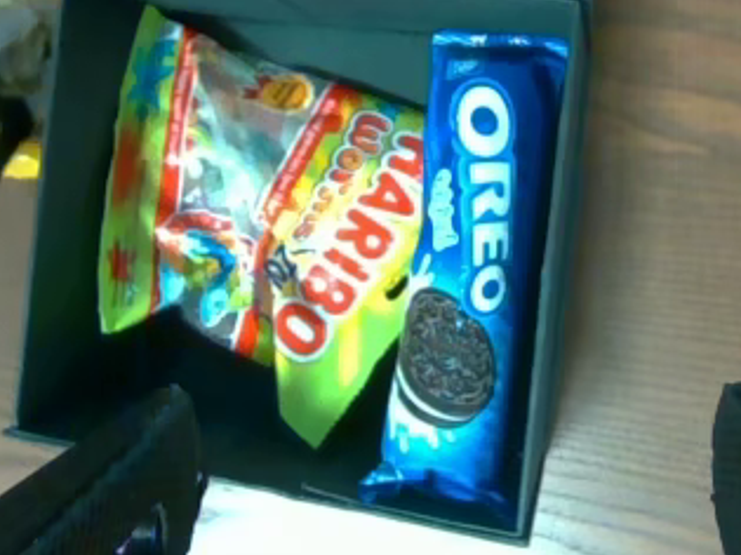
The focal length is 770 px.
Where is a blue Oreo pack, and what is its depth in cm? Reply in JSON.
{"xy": [495, 71], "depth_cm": 29.1}
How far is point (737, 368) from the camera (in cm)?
31.0
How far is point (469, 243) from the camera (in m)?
0.276
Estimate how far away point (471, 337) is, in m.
0.265
